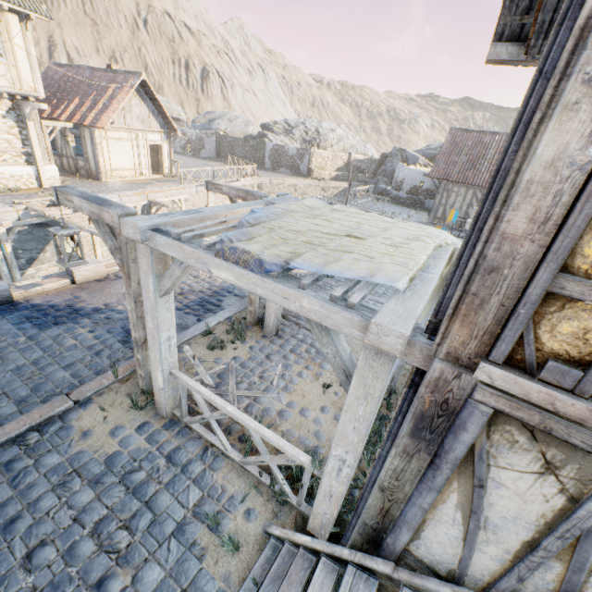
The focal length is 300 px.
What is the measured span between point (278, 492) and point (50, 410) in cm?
353

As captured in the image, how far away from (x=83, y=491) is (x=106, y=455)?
456 millimetres

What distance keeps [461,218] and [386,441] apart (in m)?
20.4

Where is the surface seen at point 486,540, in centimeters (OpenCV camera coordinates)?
(133, 172, 208)

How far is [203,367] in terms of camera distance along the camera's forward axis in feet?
18.2

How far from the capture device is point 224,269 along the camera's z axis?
8.95 ft

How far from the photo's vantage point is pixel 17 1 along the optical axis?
11.9 meters

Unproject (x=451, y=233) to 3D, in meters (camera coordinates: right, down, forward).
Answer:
(9.60, -3.85, 18.23)

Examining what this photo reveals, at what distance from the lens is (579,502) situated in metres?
1.67

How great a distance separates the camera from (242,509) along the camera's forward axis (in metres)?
3.61

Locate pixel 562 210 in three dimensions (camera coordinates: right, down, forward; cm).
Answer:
(119, -38, 131)

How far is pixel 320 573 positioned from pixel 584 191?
3.56 meters

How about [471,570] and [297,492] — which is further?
[297,492]

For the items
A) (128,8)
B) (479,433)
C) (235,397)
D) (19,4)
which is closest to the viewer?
(479,433)

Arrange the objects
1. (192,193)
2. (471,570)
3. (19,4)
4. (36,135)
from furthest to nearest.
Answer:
(192,193)
(36,135)
(19,4)
(471,570)

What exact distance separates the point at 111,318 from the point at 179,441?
3650 millimetres

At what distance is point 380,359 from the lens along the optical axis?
219 cm

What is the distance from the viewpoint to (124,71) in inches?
697

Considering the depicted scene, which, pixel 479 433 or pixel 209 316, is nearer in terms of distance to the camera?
pixel 479 433

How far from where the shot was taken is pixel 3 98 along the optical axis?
12797 mm

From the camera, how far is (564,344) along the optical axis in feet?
4.85

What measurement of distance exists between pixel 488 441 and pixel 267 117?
268 ft

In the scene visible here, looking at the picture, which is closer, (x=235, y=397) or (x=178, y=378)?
(x=178, y=378)
